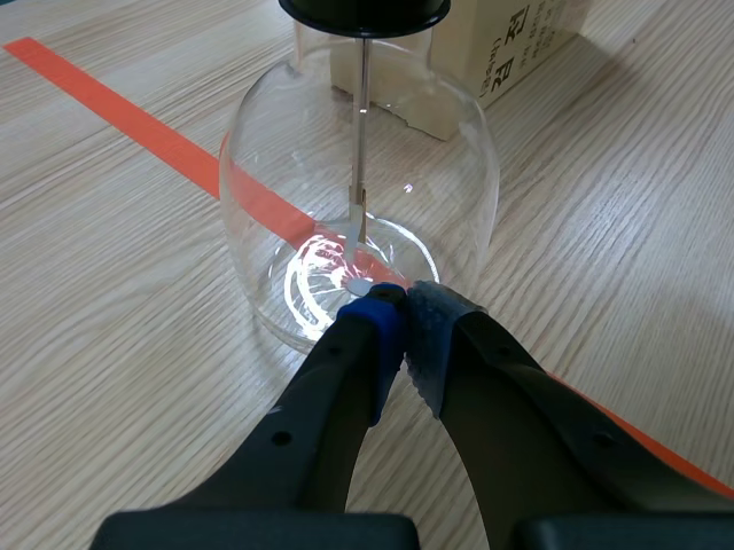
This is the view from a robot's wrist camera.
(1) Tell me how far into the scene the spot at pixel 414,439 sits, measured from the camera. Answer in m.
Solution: The camera is 0.159 metres from the spot at pixel 414,439.
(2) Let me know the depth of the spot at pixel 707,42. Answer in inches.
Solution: Somewhere near 12.8 inches.
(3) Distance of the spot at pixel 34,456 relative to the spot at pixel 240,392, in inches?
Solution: Straight line: 2.8 inches.
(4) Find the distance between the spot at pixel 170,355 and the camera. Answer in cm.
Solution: 17.4 centimetres from the camera.
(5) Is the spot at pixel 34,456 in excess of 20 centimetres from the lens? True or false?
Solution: False.
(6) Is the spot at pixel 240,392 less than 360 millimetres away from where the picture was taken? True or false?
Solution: True.
